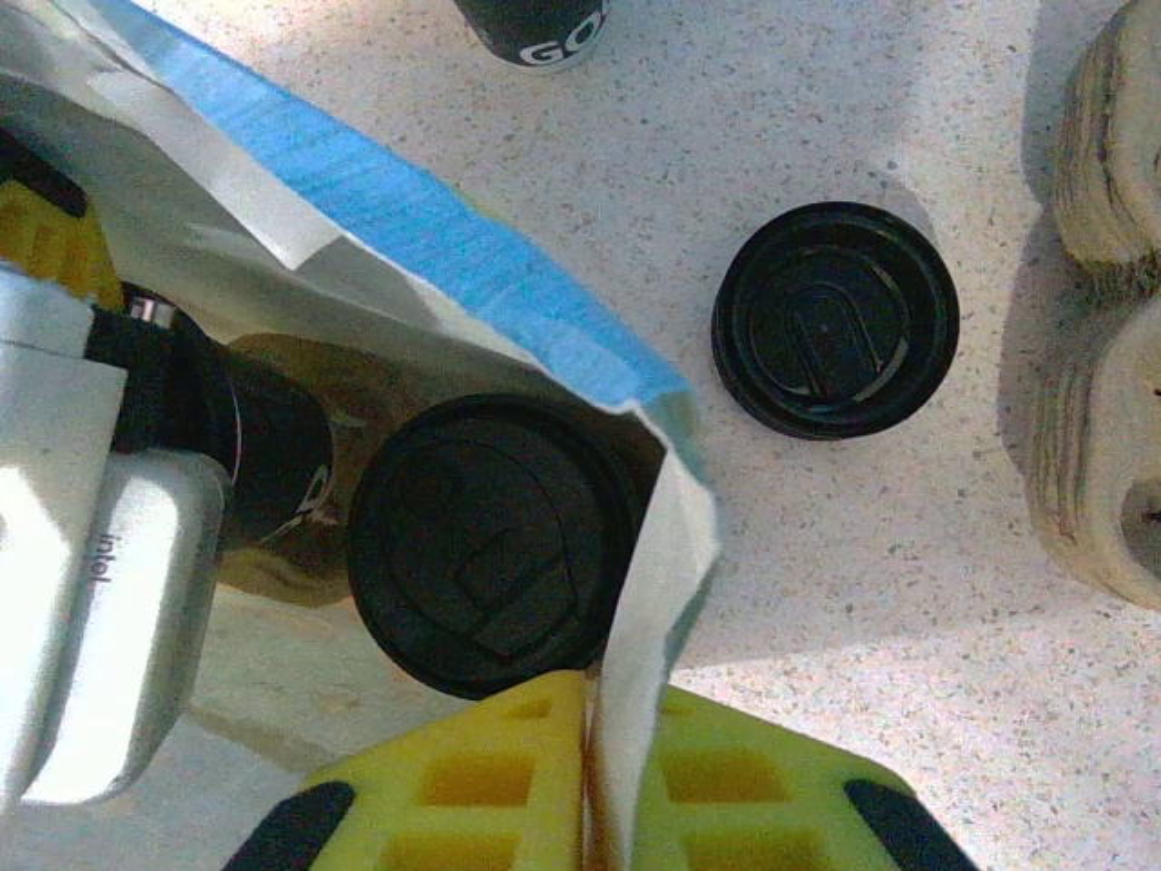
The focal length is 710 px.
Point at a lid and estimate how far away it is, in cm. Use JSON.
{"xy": [837, 313], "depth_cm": 28.3}
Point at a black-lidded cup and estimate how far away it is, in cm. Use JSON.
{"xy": [534, 35], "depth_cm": 28.9}
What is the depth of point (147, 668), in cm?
8.3
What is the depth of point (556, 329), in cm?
5.9
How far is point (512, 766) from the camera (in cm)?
7.0
